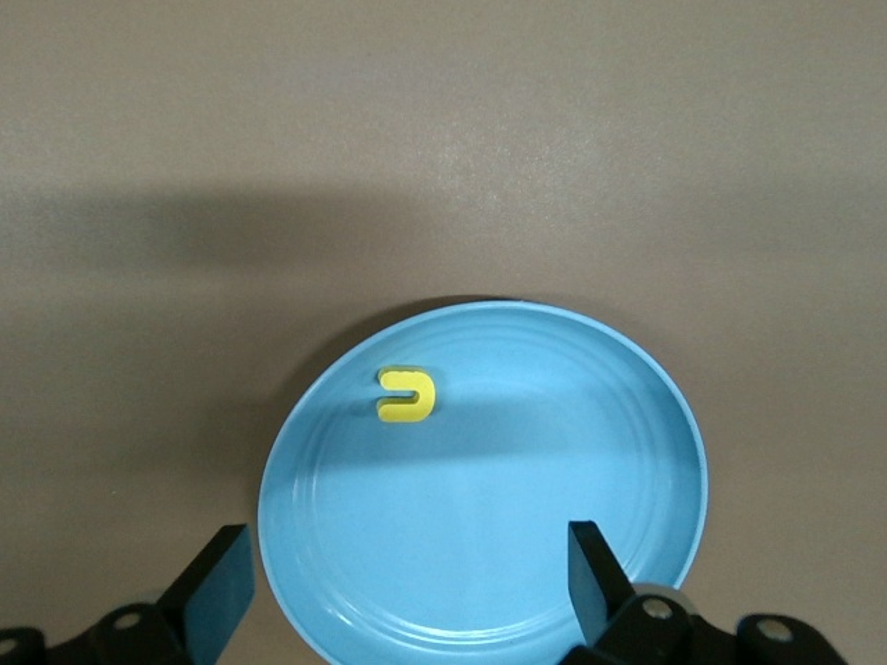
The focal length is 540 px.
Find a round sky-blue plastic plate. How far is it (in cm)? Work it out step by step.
Position in the image: (555, 471)
Edges: (262, 482), (707, 482)
Size in the image = 707 - 262 = 445 px
Physical size ≈ 19.1 cm
Distance from the camera = focal length × physical size / size in the image = 540 × 19.1 / 445 = 23.2 cm
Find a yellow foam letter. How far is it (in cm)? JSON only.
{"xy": [426, 395], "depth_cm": 22.9}
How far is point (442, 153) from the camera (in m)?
0.218
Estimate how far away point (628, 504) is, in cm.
25.6
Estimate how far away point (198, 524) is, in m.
0.245
